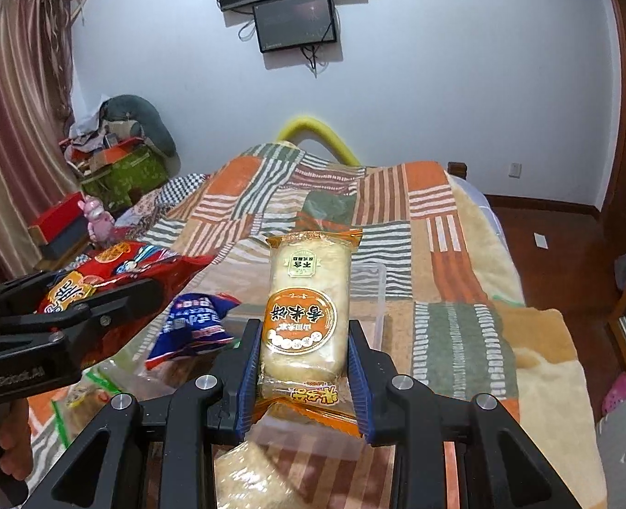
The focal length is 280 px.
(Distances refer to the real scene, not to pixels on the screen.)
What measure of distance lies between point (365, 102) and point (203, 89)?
35.99 inches

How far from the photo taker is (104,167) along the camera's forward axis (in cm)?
123.7

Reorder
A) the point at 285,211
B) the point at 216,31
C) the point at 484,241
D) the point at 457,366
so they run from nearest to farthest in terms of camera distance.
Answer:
the point at 457,366, the point at 484,241, the point at 285,211, the point at 216,31

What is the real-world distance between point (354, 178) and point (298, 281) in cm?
69.5

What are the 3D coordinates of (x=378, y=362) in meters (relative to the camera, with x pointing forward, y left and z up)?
(0.087, -0.022, -0.035)

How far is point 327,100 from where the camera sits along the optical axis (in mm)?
1345

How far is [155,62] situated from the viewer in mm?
1249

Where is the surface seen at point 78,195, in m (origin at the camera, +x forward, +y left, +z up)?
(0.883, 0.983, 0.257)

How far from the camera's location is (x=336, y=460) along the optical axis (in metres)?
0.173

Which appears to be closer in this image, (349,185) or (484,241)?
(484,241)

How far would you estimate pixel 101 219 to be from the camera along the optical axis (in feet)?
2.994

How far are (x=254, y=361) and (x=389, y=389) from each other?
4.5 centimetres

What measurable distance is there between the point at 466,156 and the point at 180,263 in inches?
65.62

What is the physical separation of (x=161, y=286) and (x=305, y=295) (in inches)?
3.14

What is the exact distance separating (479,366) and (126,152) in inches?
71.55

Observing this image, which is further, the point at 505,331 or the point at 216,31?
the point at 216,31

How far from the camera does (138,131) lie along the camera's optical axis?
1379 mm

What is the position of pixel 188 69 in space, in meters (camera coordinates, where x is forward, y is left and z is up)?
(1.287, 0.708, 1.086)

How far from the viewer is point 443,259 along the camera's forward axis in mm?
419

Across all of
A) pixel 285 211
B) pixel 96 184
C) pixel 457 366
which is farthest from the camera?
pixel 96 184

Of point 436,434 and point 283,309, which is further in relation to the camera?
point 283,309

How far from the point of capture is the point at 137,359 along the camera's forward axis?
297 mm

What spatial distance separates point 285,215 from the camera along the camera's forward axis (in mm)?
588
